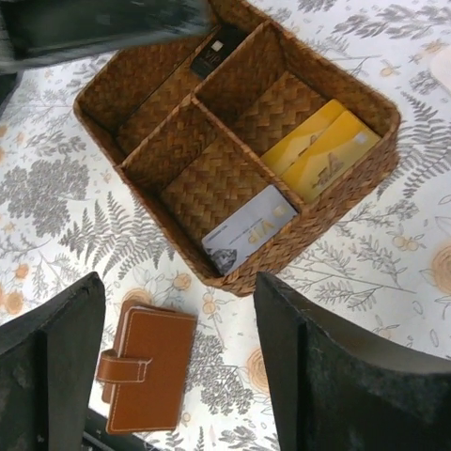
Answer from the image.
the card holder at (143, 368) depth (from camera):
0.350 m
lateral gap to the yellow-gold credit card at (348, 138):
right 0.143 m
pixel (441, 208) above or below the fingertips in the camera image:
above
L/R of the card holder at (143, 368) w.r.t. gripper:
left
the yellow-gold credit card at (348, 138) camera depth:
0.347 m
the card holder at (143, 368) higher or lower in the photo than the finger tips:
lower
